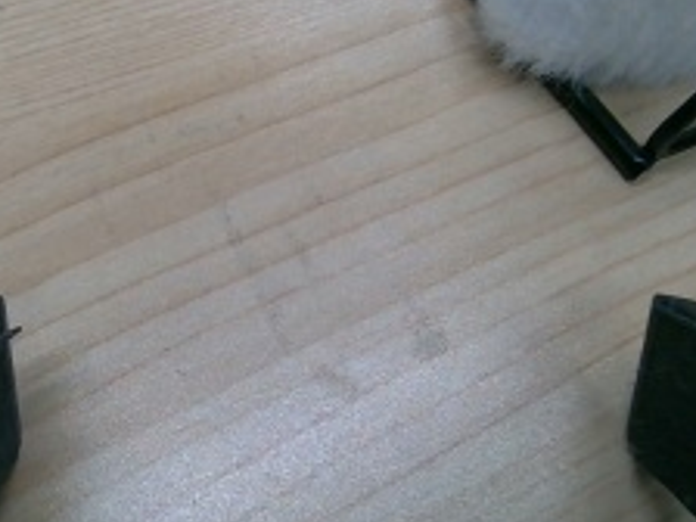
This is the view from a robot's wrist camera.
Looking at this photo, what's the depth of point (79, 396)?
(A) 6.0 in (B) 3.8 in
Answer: B
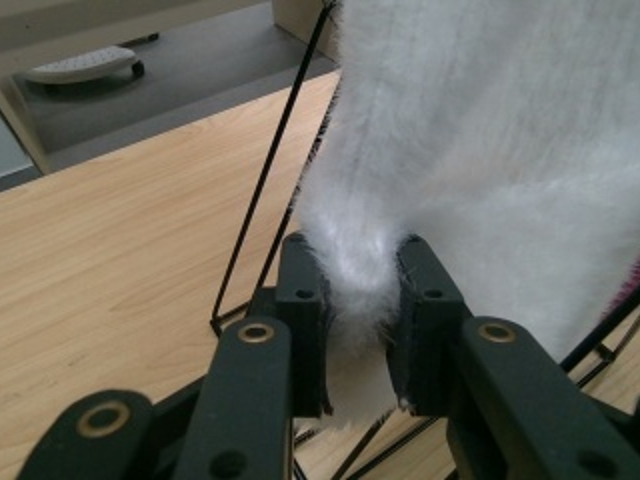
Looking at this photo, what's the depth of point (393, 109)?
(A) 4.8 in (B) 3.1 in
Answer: B
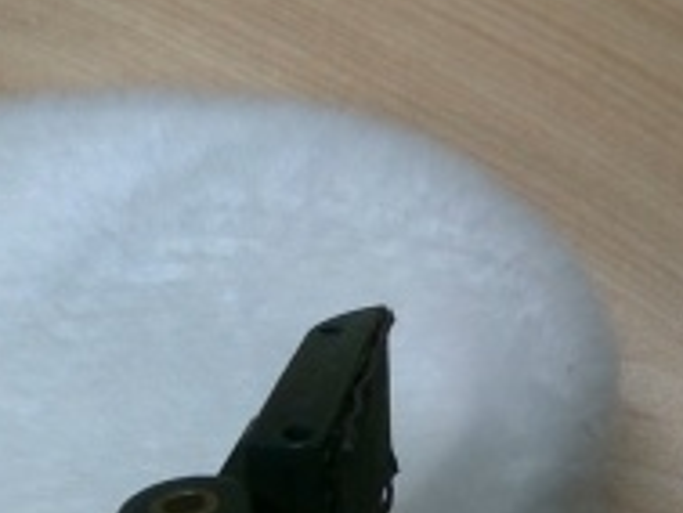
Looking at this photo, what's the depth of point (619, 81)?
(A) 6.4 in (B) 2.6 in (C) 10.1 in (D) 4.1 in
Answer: A
